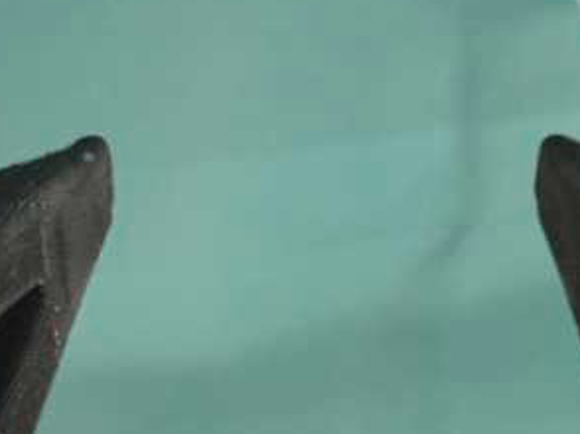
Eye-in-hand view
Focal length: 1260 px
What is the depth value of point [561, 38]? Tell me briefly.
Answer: Approximately 45.1 centimeters.
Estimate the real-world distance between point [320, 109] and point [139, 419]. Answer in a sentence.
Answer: The distance is about 15.3 centimeters.
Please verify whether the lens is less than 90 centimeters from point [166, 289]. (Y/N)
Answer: Y.
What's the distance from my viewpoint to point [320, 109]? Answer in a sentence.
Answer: I'd estimate 45.3 centimeters.
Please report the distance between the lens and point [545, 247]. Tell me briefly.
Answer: Roughly 49.7 centimeters from the viewpoint.
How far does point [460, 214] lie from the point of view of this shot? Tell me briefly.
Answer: Around 48.4 centimeters.
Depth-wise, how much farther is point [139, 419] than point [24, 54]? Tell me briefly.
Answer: Roughly 8.6 centimeters.
